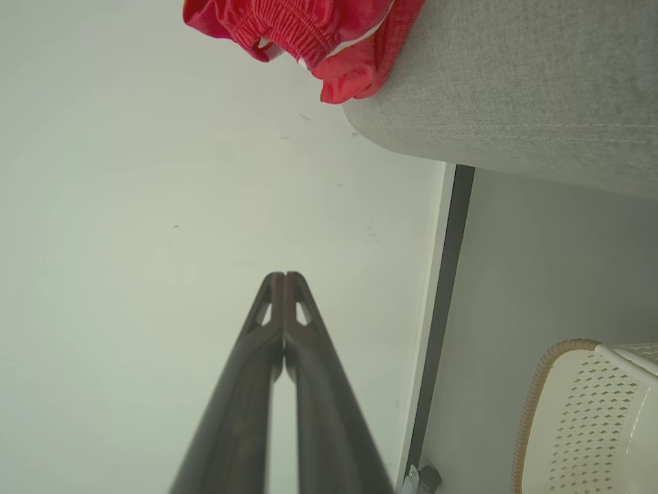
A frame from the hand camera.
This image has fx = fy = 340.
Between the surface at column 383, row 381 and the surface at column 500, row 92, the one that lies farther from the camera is the surface at column 383, row 381.
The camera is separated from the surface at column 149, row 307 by 65.1 centimeters.
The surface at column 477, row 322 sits 71.3 centimeters from the camera.
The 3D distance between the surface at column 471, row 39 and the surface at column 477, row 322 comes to 63.1 centimeters.
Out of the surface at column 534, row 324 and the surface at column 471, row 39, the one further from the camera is the surface at column 534, row 324.
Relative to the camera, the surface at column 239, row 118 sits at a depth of 57.3 centimeters.
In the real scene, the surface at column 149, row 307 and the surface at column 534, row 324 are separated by 72.3 centimeters, point to point.
